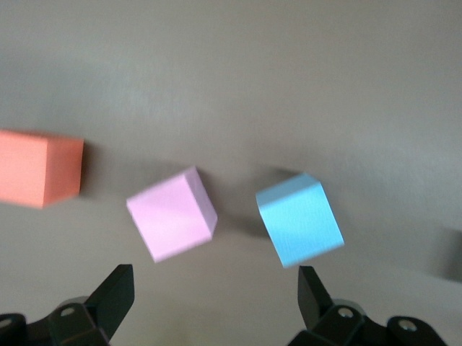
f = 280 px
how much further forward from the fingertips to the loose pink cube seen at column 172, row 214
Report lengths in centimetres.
9.2
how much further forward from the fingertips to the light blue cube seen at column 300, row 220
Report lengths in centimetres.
8.7
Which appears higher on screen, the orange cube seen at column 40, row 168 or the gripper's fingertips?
the orange cube seen at column 40, row 168
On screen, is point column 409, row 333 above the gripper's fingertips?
no
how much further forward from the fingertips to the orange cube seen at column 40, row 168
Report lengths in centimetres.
9.3
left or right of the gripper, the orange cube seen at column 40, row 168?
left
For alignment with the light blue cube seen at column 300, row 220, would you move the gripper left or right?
right
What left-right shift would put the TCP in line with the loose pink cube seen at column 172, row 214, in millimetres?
left: 45
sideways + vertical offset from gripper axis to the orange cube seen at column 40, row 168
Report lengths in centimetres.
left: 16.4, up: 6.1
